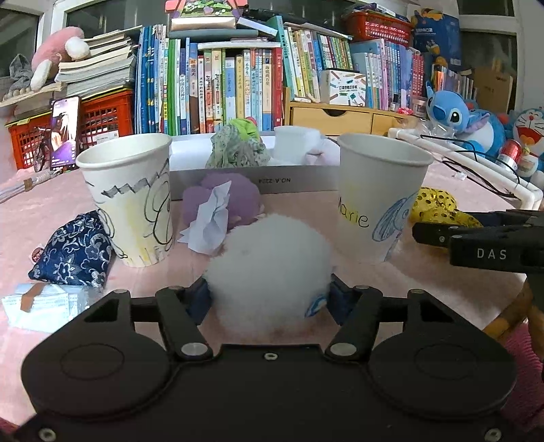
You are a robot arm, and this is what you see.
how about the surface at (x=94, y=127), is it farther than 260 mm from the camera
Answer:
yes
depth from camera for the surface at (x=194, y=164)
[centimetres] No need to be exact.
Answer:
39 cm
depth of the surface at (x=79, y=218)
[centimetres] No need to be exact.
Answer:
18 cm
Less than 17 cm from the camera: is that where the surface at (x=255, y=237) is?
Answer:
yes
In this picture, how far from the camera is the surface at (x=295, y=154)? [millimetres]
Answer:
381 mm
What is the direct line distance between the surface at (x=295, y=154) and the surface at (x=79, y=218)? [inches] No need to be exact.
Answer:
12 in
